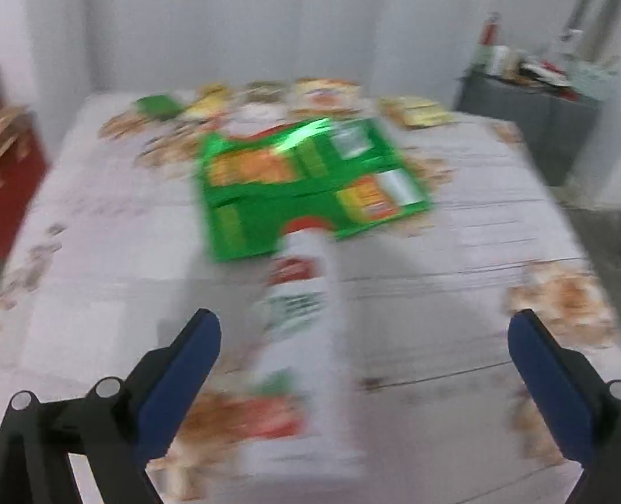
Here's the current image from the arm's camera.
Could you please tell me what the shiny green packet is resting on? The shiny green packet is on the light-coloured, patterned table.
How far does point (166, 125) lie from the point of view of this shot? 45.2 centimeters
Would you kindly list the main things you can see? Green packet, white container, small packets, table, gripper fingers
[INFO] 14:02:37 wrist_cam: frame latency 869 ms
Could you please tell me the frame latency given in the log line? 869 ms
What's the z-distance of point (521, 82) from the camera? 91.5 centimeters
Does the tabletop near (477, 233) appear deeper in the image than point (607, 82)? No
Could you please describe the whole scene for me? A light-coloured table surface with brownish floral patterns holds a shiny green packet, a white cylindrical container with a red top, and several small packets near the far edge. Dark gripper fingers with blue inner pads show at the lower left and right. A grey surface with assorted items on it is blurry in the background.
